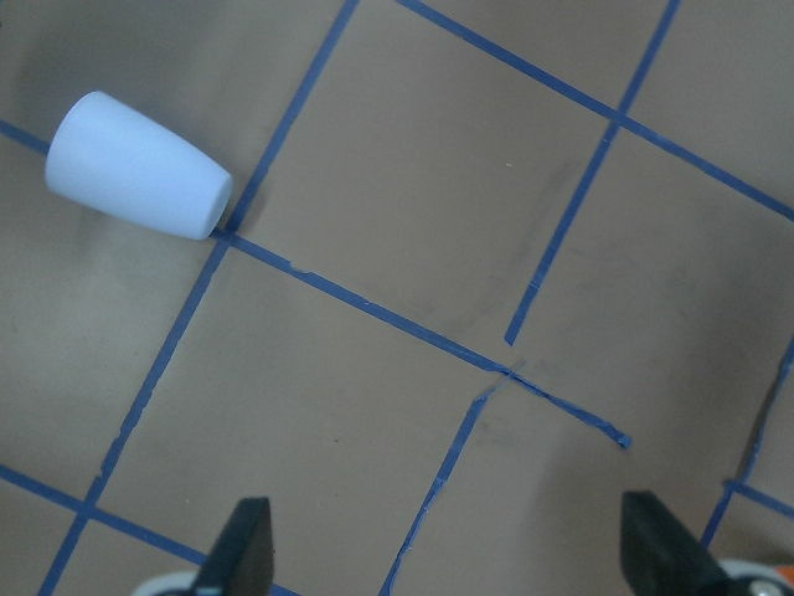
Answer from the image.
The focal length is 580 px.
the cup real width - 69 mm.
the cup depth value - 381 mm.
